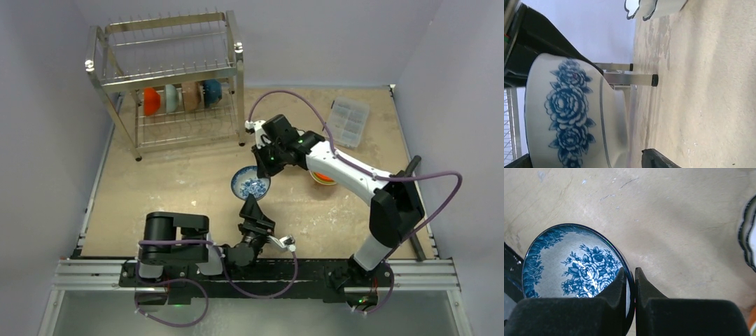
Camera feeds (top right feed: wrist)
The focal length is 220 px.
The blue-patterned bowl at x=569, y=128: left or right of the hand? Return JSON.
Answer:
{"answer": "left"}
